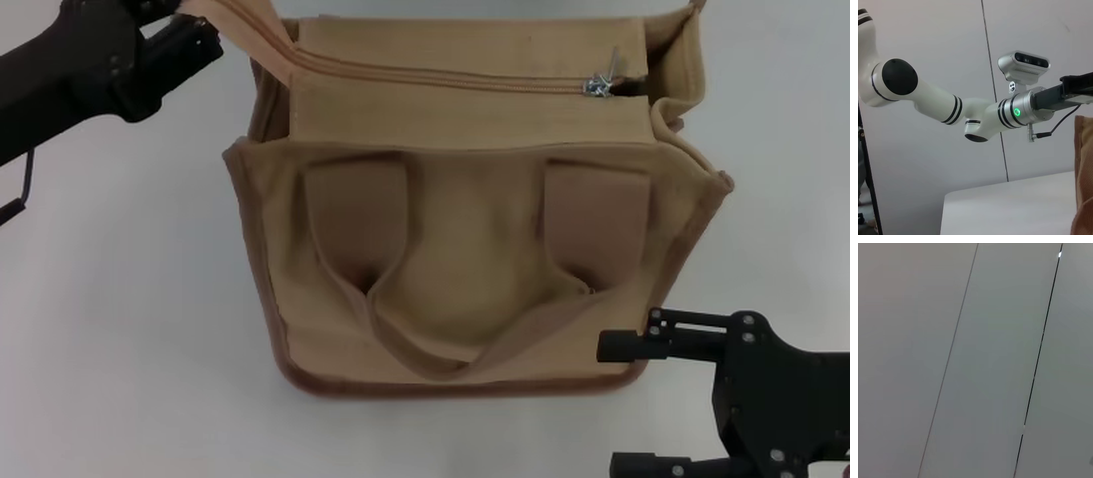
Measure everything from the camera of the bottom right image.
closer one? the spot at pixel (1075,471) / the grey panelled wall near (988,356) grey panelled wall near (988,356)
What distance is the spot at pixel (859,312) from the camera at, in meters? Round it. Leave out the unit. 0.43
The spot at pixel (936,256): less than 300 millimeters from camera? No.
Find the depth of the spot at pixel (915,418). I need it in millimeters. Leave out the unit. 547
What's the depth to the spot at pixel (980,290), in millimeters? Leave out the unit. 670
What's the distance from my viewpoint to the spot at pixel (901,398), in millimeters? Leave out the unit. 514
